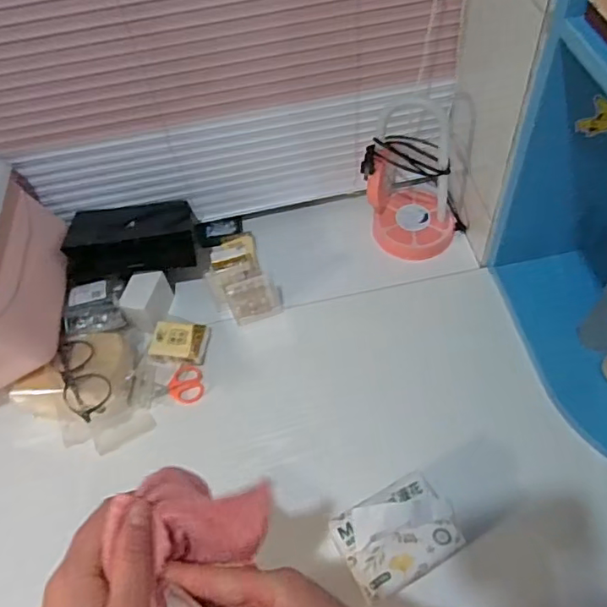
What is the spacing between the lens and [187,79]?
28.01 inches

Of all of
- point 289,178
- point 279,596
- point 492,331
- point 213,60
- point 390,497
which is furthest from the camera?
point 289,178

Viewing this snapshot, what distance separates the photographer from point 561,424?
2.263 feet

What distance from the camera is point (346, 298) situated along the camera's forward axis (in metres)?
0.80

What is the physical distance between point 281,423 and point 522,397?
1.041 ft

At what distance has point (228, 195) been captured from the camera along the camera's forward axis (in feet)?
2.89

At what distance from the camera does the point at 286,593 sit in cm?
33.0

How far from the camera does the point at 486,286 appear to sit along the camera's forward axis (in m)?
0.81

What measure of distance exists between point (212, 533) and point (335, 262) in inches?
22.09

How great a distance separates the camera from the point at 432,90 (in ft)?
2.51

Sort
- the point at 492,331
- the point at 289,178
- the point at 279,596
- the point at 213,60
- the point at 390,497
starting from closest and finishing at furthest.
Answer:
the point at 279,596 → the point at 390,497 → the point at 213,60 → the point at 492,331 → the point at 289,178

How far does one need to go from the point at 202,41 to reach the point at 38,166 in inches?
12.35

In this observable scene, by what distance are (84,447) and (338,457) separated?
339mm

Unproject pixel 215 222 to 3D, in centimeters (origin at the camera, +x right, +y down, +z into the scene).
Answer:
(-14.9, -13.9, 92.2)

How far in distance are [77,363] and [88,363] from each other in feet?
0.07

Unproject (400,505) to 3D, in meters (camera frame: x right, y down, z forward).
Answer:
(0.102, 0.209, 0.590)

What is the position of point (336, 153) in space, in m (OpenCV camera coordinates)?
(0.054, -0.241, 0.852)

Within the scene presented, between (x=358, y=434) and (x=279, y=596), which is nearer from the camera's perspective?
(x=279, y=596)

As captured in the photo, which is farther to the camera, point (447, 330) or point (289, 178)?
point (289, 178)

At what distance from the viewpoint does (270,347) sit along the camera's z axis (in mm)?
780

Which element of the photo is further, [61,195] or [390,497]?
[61,195]

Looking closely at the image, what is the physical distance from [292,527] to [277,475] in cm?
6.6

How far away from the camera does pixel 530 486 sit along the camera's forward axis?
65.7 cm
